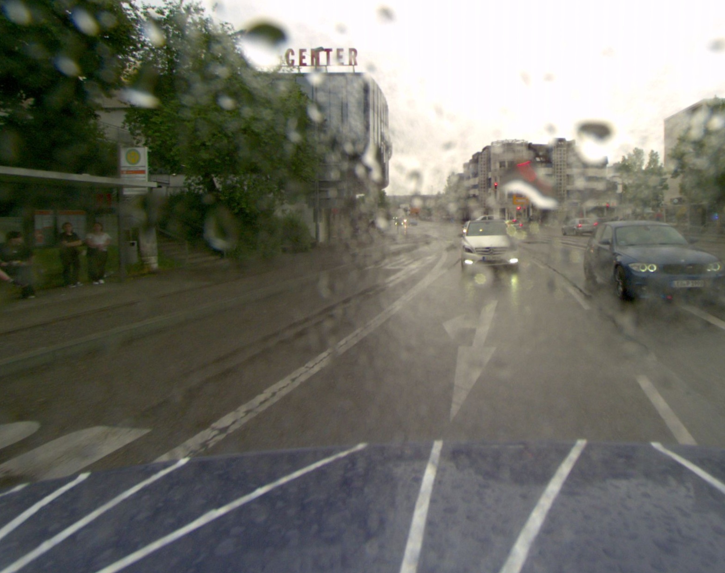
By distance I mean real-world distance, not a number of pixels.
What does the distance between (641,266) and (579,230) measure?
27.6 m

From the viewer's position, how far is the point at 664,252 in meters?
7.24

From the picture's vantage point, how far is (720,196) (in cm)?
2884

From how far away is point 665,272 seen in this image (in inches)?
264

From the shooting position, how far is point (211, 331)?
7666mm

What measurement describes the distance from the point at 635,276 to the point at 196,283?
430 inches

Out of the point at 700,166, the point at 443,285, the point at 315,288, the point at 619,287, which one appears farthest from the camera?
the point at 700,166

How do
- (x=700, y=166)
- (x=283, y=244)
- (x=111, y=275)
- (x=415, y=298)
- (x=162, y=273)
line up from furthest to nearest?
(x=700, y=166), (x=283, y=244), (x=162, y=273), (x=111, y=275), (x=415, y=298)

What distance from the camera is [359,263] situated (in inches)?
634

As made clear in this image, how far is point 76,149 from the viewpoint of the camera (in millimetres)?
19402

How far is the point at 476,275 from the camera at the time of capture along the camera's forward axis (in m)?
12.3

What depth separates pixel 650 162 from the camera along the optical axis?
40980 millimetres

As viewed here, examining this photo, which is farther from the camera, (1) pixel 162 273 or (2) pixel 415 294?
(1) pixel 162 273

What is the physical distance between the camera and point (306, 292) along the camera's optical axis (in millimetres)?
11526

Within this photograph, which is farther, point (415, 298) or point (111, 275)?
point (111, 275)

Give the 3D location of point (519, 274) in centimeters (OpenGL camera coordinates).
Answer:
(477, 35, -1216)

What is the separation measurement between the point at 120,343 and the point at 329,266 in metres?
9.27

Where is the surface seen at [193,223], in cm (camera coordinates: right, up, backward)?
(-616, 248, -1731)

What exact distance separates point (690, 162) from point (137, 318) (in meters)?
37.8

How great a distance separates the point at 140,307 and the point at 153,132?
1041 centimetres

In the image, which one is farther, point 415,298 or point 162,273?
point 162,273

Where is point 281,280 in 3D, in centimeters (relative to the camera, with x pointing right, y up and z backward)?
(-210, 24, -1248)

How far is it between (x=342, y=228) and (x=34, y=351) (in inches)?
1141
